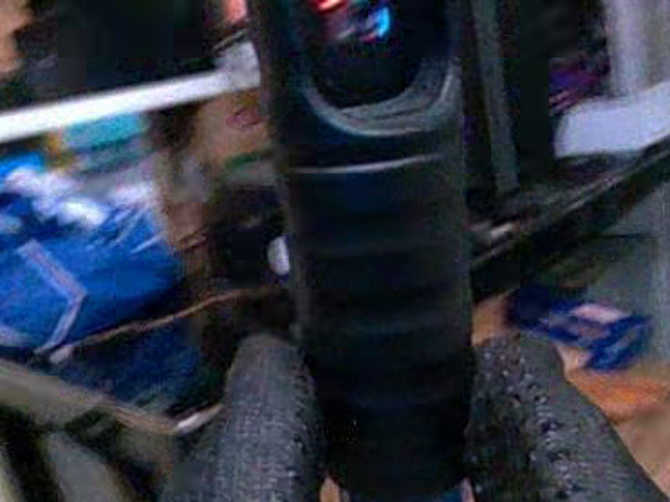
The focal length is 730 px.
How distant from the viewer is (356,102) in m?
0.08

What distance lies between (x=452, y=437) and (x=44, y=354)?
94.9 centimetres

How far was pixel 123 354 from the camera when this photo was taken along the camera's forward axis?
2.926 feet

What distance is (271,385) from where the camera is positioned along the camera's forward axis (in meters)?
0.09

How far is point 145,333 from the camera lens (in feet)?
3.09

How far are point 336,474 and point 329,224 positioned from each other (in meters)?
0.04

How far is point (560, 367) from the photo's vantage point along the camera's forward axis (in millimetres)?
94

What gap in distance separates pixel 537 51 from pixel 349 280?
1037 mm

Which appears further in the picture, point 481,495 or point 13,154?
point 13,154

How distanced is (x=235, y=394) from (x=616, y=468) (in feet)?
0.15

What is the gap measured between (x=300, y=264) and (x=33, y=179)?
1.05 metres

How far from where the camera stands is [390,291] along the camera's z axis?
86mm

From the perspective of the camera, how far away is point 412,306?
0.09 metres

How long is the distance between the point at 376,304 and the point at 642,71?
1342 mm

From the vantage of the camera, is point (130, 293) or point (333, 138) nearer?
point (333, 138)

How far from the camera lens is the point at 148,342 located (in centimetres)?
91.2

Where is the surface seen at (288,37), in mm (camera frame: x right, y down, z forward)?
(-5, -23, 81)

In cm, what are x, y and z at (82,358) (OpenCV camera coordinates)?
(-32.0, 13.7, 91.1)

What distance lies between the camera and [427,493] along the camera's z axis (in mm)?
96

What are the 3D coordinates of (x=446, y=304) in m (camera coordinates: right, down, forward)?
(0.014, 0.007, 0.088)
